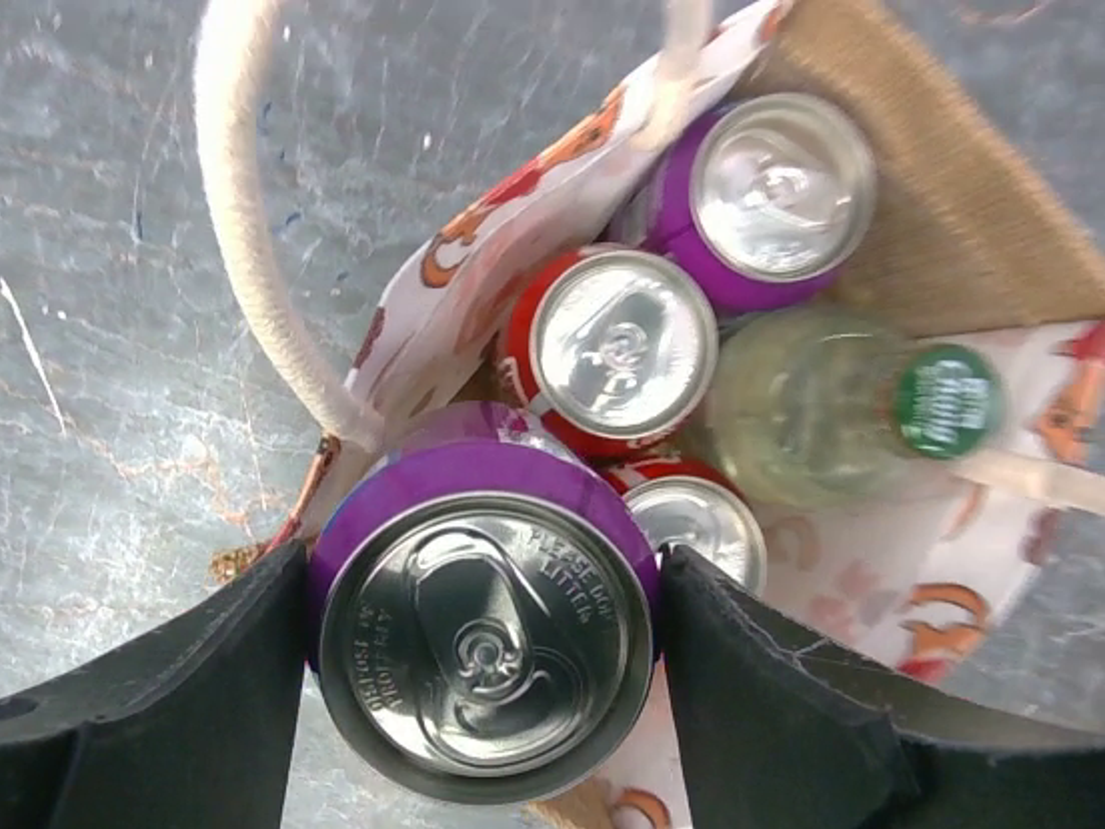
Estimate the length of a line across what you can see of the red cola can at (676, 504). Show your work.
Actual span ≈ 5.2 cm
Edge pixels: (603, 471), (765, 544)
Apparent span = √((765 - 603)² + (544 - 471)²) = 178 px
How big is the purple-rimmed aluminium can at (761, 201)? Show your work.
Actual span ≈ 6.0 cm
Edge pixels: (678, 141), (843, 261)
Apparent span = √((843 - 678)² + (261 - 141)²) = 204 px
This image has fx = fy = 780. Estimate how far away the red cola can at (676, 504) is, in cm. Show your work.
Distance from the camera = focal length · actual span / apparent span = 780 · 5.2 / 178 = 22.8 cm
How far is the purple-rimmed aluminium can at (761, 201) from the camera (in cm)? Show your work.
Distance from the camera = focal length · actual span / apparent span = 780 · 6.0 / 204 = 22.9 cm
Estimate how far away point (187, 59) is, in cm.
32.1
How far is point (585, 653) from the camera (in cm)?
12.5
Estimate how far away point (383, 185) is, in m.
0.329
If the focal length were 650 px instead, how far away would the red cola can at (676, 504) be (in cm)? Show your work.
Distance from the camera = focal length · actual span / apparent span = 650 · 5.2 / 178 = 19.0 cm
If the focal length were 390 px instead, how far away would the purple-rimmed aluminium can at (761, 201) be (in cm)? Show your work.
Distance from the camera = focal length · actual span / apparent span = 390 · 6.0 / 204 = 11.5 cm
